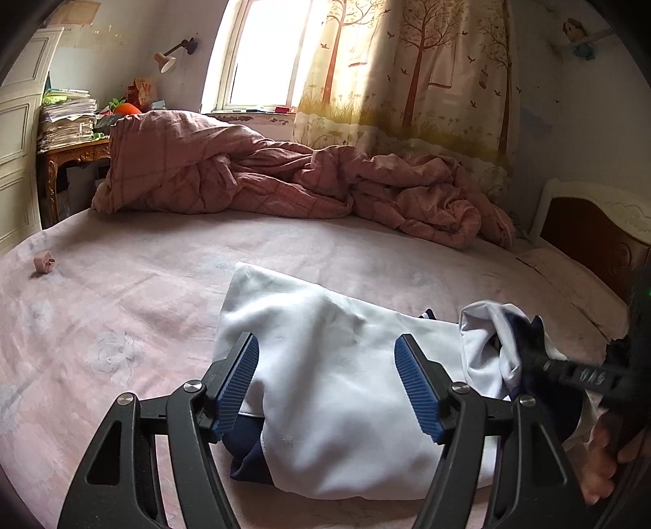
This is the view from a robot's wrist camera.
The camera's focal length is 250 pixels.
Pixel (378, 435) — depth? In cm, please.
13.9 centimetres.
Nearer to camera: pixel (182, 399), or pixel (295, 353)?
Pixel (182, 399).
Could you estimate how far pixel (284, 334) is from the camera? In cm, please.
18.4 centimetres.
